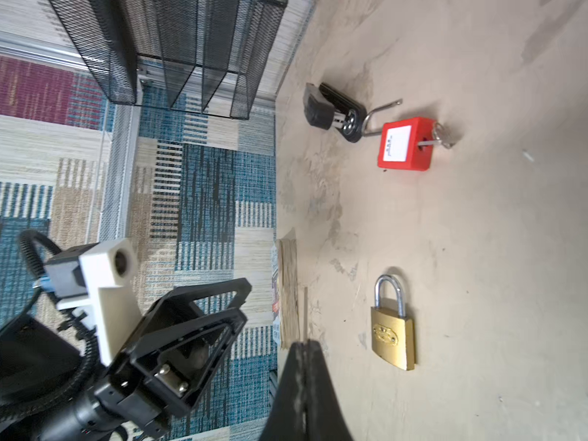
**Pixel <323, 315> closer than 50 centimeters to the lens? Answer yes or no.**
yes

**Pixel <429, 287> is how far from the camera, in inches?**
The camera is 7.9 inches from pixel <429, 287>.

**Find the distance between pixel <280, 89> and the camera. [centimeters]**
66.5 centimeters from the camera.

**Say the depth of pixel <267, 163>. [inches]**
Around 29.8 inches.

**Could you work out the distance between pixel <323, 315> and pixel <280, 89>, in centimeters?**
Around 55.2 centimeters, point to point.

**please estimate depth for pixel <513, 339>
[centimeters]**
It's 14.2 centimeters away.

